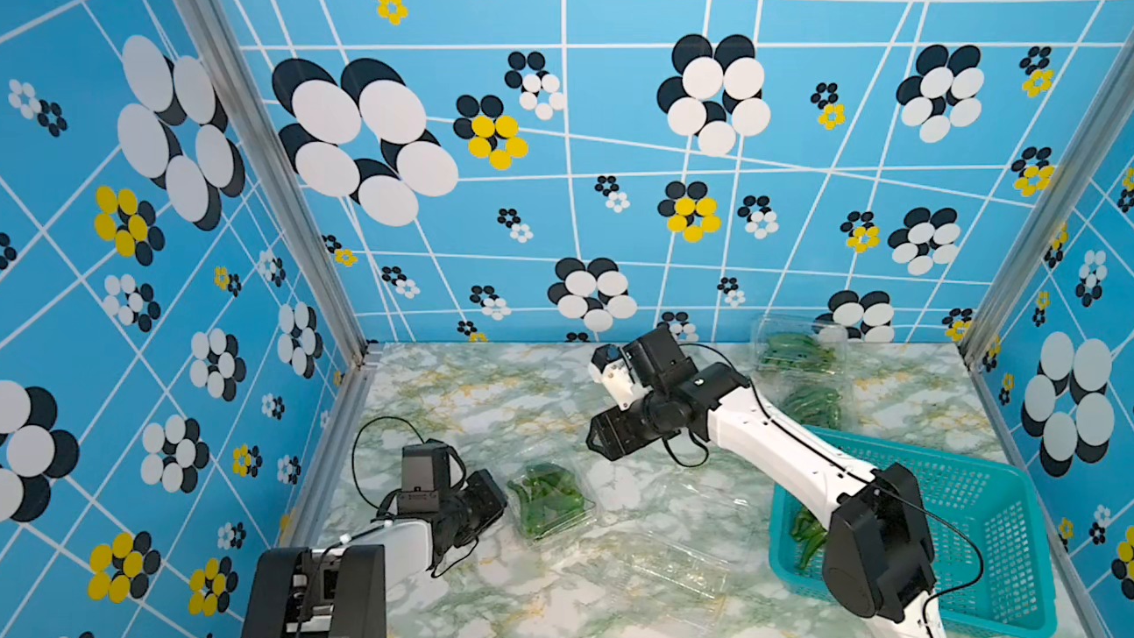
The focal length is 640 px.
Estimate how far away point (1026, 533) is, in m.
0.880
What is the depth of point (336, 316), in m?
1.193
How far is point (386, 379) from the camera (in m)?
1.187
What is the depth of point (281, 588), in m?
0.490
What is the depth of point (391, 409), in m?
1.137
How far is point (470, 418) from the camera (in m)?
1.128
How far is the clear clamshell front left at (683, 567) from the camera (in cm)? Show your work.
Endpoints: (634, 544), (732, 590)
True size ≈ 15.8 cm
Apparent size = √((732 − 634)² + (590 − 544)²) = 108 px
Depth = focal length × true size / apparent size = 640 × 15.8 / 108 = 93.6 cm
